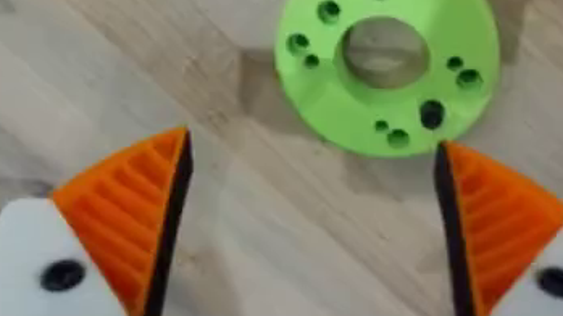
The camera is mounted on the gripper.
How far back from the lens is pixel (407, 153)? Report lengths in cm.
24.7 cm
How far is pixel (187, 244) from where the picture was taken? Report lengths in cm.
33.4 cm
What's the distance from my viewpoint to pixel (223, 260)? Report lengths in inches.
13.1 in
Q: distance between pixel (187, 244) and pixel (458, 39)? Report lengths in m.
0.189 m
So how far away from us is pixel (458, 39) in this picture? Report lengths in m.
0.221 m
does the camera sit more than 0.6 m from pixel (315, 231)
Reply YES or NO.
NO
